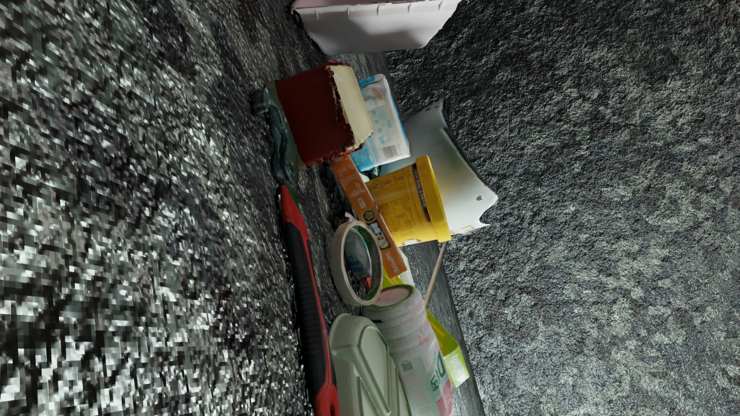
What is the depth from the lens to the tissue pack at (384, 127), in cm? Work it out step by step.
Edges: (359, 81), (386, 164)
Real size across the line of sight ≈ 12.6 cm
Apparent size = √((386 - 359)² + (164 - 81)²) = 87 px
Focal length ≈ 530 px
Depth = focal length × real size / apparent size = 530 × 12.6 / 87 = 76.8 cm
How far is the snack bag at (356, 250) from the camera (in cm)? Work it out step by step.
Edges: (354, 216), (355, 293)
Real size across the line of sight ≈ 8.4 cm
Apparent size = √((355 - 354)² + (293 - 216)²) = 77 px
Depth = focal length × real size / apparent size = 530 × 8.4 / 77 = 57.8 cm
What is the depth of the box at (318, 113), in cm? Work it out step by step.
Edges: (310, 68), (342, 155)
Real size across the line of sight ≈ 9.4 cm
Apparent size = √((342 - 310)² + (155 - 68)²) = 93 px
Depth = focal length × real size / apparent size = 530 × 9.4 / 93 = 53.6 cm
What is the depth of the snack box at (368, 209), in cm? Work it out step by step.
Edges: (339, 156), (399, 275)
Real size across the line of sight ≈ 15.7 cm
Apparent size = √((399 - 339)² + (275 - 156)²) = 133 px
Depth = focal length × real size / apparent size = 530 × 15.7 / 133 = 62.6 cm
